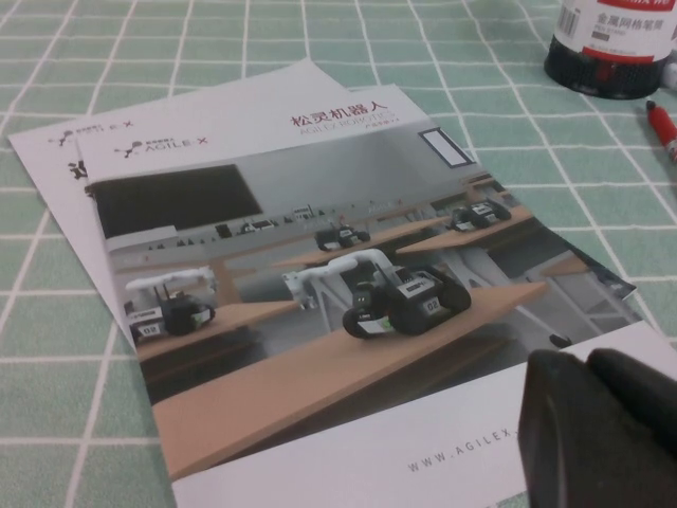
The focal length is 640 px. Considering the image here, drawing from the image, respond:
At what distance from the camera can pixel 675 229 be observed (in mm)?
358

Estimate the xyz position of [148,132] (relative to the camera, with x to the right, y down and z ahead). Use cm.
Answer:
(-11.7, -8.3, 41.2)

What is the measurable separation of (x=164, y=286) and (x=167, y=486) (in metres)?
0.104

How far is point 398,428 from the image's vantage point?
0.825ft

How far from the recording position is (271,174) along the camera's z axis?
0.382 meters

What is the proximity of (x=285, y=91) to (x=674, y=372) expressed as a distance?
0.308 metres

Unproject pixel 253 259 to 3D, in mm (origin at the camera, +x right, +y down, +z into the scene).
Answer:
(-40, -1, 323)

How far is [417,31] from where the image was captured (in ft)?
1.822

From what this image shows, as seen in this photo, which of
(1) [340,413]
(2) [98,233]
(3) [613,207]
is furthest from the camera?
(3) [613,207]

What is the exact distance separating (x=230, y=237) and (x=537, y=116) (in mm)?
243

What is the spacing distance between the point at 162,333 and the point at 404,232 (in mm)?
138

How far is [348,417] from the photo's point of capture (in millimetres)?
254

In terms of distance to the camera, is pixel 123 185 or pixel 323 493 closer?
pixel 323 493

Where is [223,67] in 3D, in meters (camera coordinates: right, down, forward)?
(-0.082, -0.149, 0.491)

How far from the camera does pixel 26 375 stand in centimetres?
26.7

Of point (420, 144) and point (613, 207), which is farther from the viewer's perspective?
point (420, 144)

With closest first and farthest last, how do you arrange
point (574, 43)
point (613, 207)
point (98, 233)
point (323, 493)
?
point (323, 493) < point (98, 233) < point (613, 207) < point (574, 43)

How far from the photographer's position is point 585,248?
342 mm

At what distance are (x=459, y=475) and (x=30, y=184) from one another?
0.925 ft

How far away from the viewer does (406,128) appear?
42.6cm

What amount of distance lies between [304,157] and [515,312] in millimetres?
166

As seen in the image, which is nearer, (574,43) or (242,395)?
(242,395)

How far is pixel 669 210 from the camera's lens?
370 millimetres
